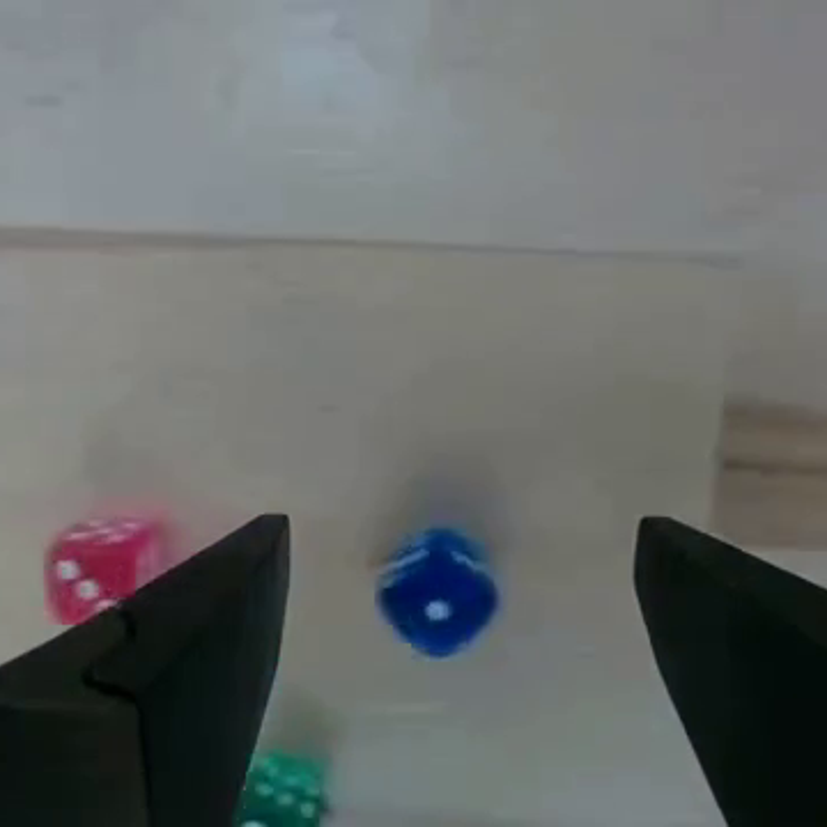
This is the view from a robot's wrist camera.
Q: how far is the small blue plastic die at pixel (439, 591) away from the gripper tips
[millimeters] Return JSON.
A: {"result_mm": 8}
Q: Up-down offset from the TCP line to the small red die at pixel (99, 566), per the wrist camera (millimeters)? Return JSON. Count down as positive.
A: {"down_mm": 4}
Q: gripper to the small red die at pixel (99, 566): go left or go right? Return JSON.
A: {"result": "left"}
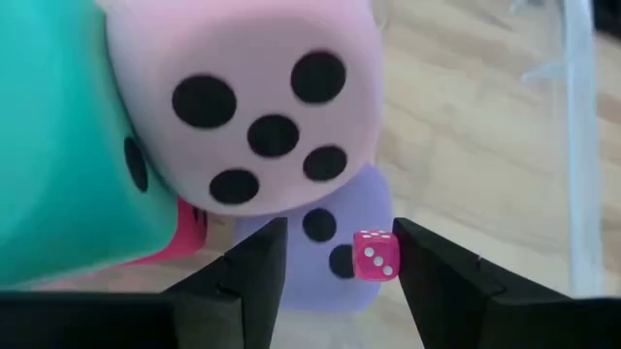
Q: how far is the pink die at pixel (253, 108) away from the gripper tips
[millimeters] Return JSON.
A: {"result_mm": 50}
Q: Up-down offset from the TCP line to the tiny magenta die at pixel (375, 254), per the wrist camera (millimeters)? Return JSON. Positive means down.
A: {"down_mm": 1}
